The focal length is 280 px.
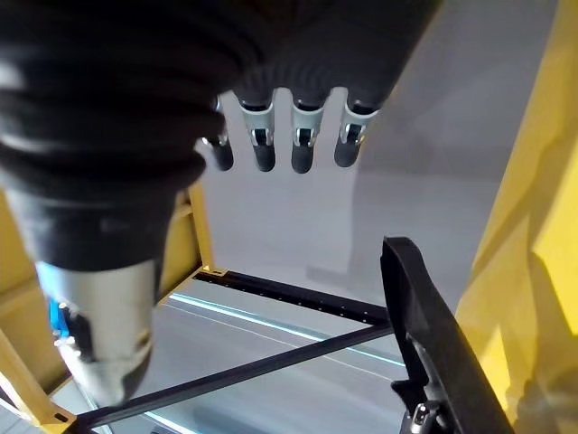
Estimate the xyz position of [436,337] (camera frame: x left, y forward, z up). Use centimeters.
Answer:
(-14.1, 24.9, -9.3)

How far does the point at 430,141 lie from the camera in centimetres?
70.1

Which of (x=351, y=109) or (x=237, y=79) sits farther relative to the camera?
(x=351, y=109)

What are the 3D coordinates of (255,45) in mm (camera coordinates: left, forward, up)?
(5, 69, 44)

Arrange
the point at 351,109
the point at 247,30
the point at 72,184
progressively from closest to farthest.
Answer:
the point at 72,184 < the point at 247,30 < the point at 351,109

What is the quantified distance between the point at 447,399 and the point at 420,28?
0.25m

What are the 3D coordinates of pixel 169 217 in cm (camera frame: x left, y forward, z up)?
(2.4, 6.6, 0.3)

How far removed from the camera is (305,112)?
173 mm

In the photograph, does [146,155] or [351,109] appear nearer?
[146,155]

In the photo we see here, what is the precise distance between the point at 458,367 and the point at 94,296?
265 millimetres

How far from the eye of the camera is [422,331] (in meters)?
0.27

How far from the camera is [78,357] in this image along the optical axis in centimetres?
6.9

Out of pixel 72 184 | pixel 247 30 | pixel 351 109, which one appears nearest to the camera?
pixel 72 184

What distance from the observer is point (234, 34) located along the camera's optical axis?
0.07m

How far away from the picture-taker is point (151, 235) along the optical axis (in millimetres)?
60

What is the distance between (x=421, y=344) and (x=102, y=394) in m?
0.26

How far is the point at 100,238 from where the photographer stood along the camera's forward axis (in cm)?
5.4

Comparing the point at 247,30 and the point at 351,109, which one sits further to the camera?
the point at 351,109

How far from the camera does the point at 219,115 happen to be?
0.223 ft

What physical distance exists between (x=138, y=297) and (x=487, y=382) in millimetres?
267

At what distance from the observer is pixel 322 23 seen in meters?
0.07

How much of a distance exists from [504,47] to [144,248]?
0.79m

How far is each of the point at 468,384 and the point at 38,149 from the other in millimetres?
282
